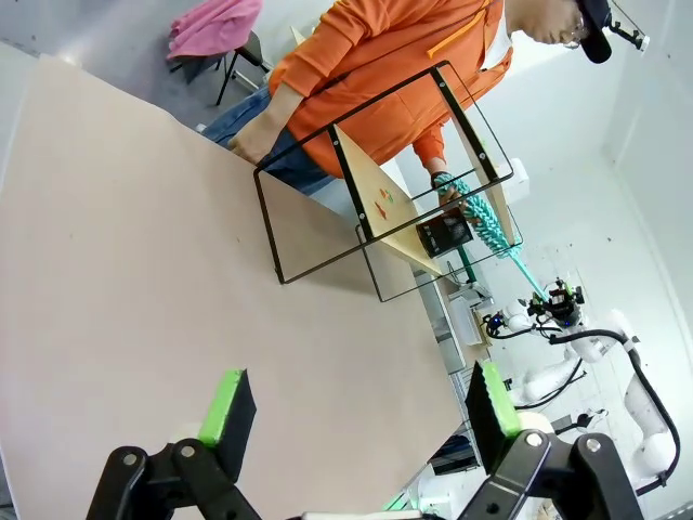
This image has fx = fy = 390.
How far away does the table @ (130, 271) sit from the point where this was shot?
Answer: 0.34 metres
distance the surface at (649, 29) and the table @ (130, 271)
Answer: 3.32 metres
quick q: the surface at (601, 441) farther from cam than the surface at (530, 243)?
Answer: No
